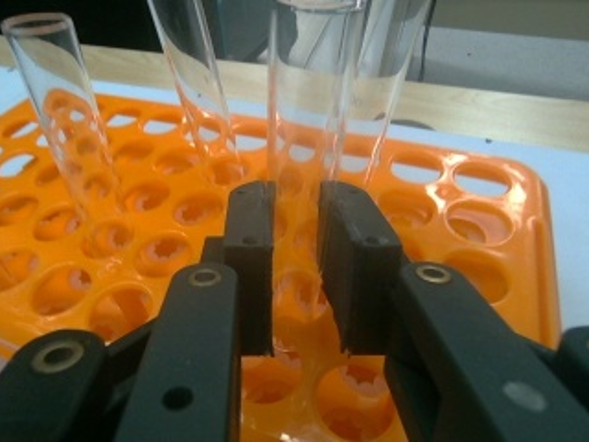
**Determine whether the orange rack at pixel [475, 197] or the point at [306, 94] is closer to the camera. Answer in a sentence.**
Of the orange rack at pixel [475, 197] and the point at [306, 94], the one in front from the camera's view is the point at [306, 94].

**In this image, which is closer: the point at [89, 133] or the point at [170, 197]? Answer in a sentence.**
Measured from the camera, the closer of the point at [89, 133] and the point at [170, 197] is the point at [89, 133].

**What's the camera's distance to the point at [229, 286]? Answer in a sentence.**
Seen from the camera, the point at [229, 286] lies at a depth of 7.0 centimetres.

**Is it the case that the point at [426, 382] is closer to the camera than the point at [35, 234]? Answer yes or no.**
Yes

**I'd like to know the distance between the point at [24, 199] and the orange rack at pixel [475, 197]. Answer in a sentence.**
From the point at [24, 199] to the orange rack at pixel [475, 197] it is 16.6 centimetres.

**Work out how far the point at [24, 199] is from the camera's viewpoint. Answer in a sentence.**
The depth of the point at [24, 199] is 14.7 centimetres.

